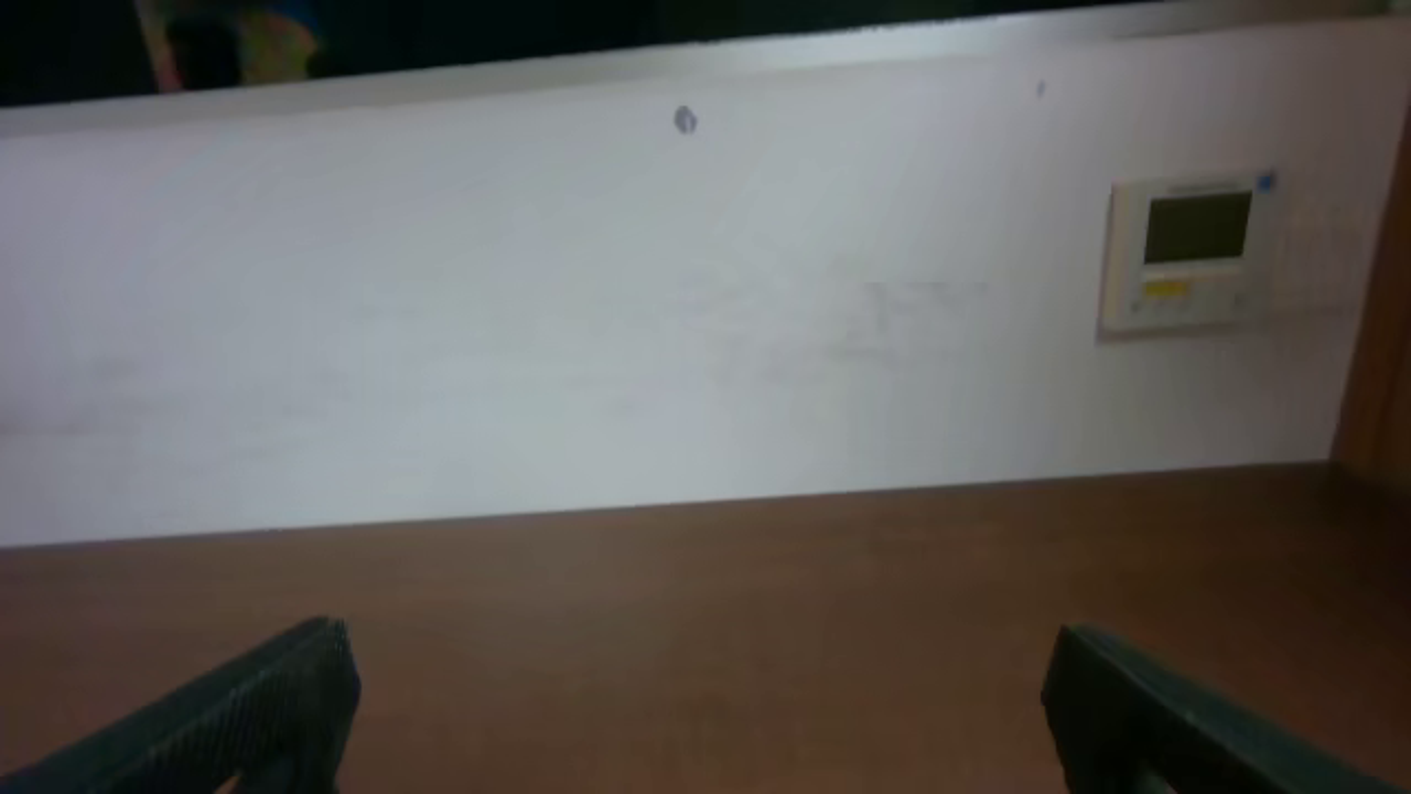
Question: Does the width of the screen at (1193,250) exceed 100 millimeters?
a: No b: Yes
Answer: a: No

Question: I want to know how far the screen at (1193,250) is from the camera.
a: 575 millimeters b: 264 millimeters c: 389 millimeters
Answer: a: 575 millimeters

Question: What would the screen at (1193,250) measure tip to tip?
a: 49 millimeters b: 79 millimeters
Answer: b: 79 millimeters

